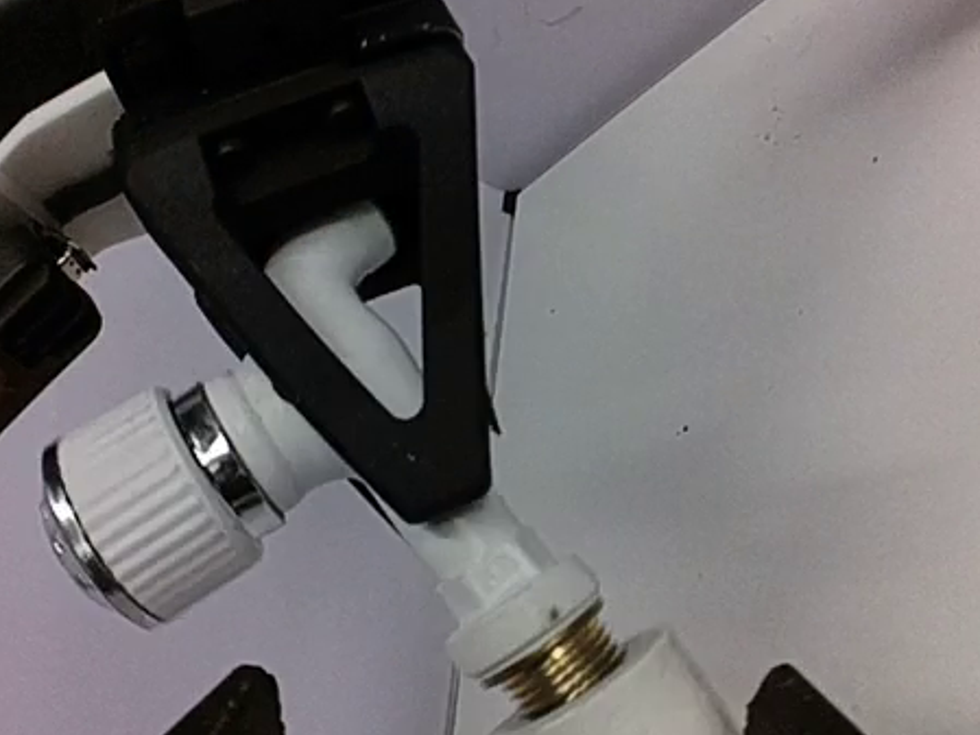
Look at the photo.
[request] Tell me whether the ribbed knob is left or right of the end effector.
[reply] left
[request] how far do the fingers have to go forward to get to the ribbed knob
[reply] approx. 19 millimetres
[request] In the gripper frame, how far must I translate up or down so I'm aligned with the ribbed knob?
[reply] up: 15 millimetres
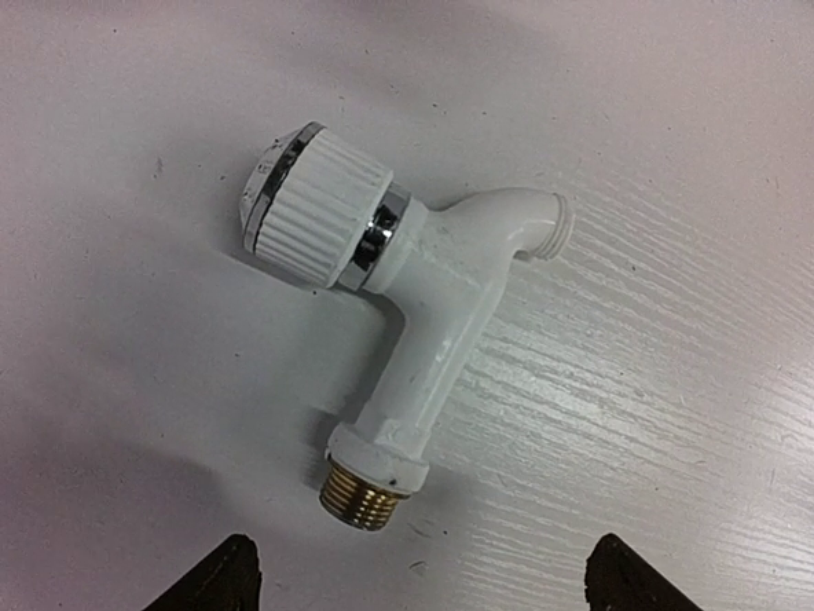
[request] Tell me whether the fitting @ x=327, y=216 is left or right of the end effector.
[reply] left
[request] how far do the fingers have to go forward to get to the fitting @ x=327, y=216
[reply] approx. 42 millimetres
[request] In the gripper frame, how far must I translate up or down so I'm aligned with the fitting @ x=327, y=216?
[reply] up: 64 millimetres
